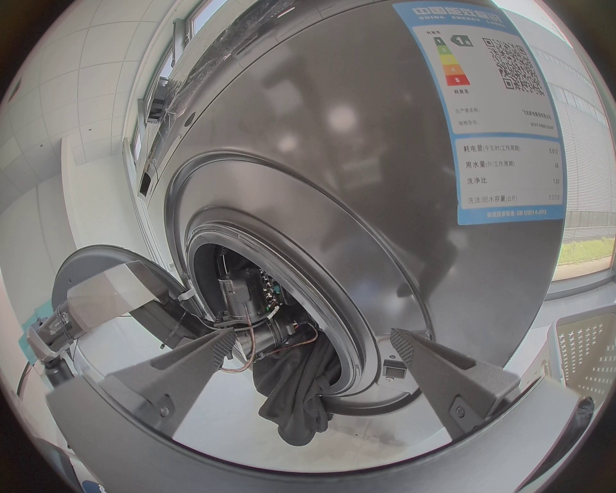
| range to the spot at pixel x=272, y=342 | 209 millimeters. |
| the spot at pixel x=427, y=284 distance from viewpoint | 76 millimeters. |
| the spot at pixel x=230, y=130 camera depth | 93 millimeters. |
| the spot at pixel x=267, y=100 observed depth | 73 millimeters. |
